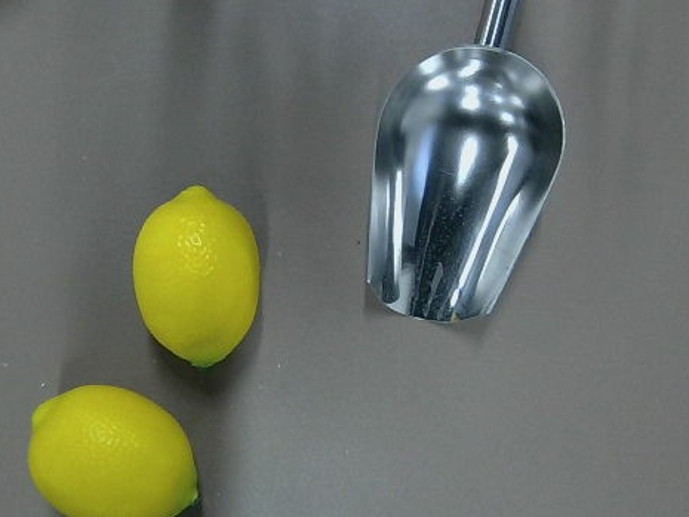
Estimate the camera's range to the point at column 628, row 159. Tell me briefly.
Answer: 40.1 centimetres or so.
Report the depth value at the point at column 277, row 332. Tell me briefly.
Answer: 39.1 centimetres, roughly.
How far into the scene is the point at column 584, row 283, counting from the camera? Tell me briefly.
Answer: Somewhere near 39.6 centimetres.
